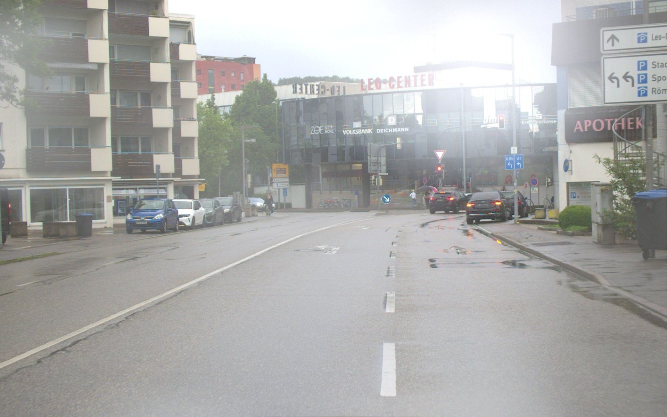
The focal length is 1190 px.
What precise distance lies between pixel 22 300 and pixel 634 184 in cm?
1593

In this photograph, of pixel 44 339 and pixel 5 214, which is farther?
pixel 5 214

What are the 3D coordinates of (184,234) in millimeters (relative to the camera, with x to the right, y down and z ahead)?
(-6332, 1282, 51500)

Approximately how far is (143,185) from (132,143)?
3.01m

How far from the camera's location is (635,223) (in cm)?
2799

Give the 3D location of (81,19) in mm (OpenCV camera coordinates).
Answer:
(-13008, -9559, 62062)

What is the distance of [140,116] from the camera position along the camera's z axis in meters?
71.5

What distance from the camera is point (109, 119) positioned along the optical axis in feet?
204

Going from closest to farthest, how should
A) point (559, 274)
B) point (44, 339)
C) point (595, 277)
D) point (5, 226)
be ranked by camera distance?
point (44, 339) < point (595, 277) < point (559, 274) < point (5, 226)

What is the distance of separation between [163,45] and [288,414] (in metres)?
68.2

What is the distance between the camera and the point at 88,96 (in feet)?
197

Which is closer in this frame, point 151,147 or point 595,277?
point 595,277

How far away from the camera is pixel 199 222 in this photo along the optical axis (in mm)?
56605

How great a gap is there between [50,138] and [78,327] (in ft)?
180

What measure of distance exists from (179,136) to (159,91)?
326 centimetres

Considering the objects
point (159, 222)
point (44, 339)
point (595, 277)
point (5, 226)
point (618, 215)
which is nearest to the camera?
point (44, 339)

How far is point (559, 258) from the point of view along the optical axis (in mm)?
24716

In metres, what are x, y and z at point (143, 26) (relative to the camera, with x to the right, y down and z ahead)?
(-11.25, -10.60, 71.46)

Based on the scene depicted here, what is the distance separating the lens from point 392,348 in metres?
11.5

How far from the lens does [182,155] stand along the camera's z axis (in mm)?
73390

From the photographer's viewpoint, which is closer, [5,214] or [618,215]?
[618,215]

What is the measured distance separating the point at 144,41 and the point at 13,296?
186 feet

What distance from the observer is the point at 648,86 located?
76.2ft
